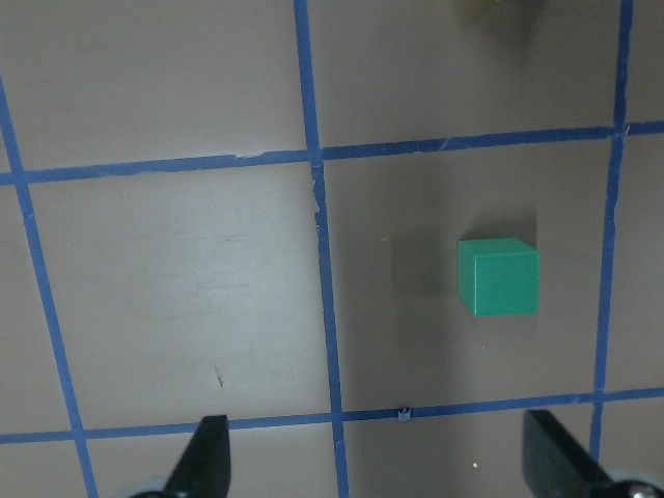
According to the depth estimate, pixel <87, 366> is 43.0 centimetres from the camera.
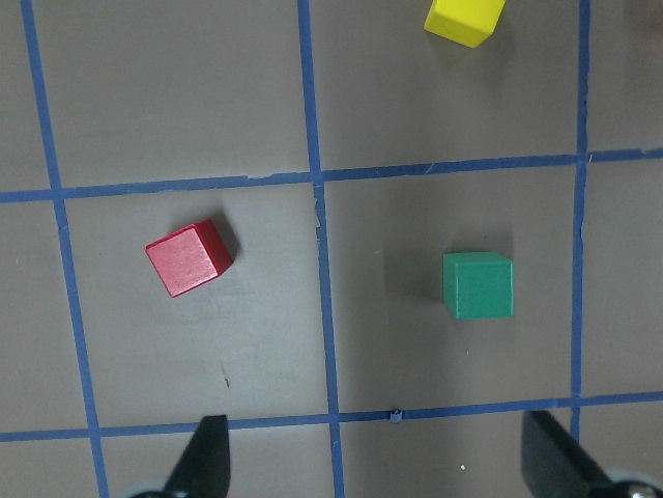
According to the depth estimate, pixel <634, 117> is 43.2 centimetres from the camera.
